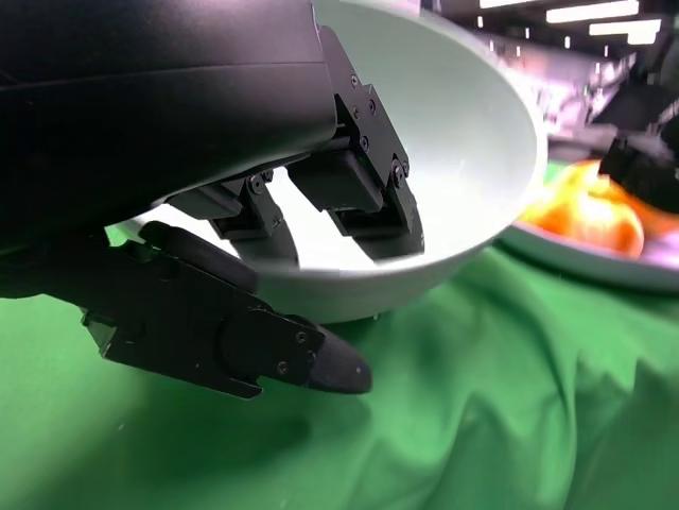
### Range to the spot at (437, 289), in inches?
9.4 inches

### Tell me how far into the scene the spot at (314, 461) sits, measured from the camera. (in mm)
126 millimeters

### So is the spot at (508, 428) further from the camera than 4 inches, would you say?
yes

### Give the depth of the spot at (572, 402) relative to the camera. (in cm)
16.7 centimeters

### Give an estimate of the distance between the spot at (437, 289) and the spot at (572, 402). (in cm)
9.2 centimeters

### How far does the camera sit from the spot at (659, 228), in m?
0.335 meters

